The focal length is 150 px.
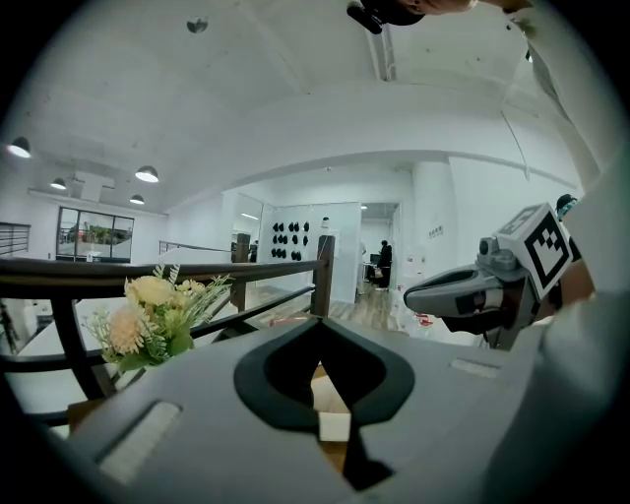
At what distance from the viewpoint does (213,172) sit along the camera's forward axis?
239.1cm

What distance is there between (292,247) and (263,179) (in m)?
2.09

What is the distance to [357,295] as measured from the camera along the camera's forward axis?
3.81m

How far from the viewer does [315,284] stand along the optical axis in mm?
1309

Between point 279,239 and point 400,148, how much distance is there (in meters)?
3.59

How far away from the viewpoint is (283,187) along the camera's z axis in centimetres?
404.4

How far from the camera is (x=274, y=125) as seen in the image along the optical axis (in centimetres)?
183.1

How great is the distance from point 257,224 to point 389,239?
3754 millimetres

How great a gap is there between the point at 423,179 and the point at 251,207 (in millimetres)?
3881

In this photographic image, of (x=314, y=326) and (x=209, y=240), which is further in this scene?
(x=209, y=240)

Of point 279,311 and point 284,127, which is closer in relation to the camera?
point 284,127

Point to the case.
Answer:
(330, 410)

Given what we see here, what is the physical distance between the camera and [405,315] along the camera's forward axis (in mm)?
1802

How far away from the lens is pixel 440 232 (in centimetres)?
142.7

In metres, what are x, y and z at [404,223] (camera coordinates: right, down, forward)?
(1.845, -0.525, 2.843)

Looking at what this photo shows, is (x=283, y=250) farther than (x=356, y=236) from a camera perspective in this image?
Yes

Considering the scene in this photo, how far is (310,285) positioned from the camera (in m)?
1.23

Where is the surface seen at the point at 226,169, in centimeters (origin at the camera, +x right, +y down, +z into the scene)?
(-158.6, -140.3, 221.3)
